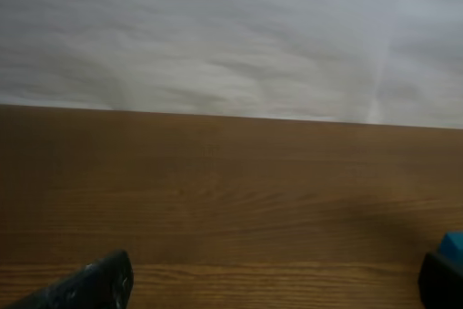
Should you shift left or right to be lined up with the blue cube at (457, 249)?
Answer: Right
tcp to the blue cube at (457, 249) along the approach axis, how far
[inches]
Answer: 7.3 in
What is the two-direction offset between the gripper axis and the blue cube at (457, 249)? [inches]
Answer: Right 7.4 in, down 6.2 in
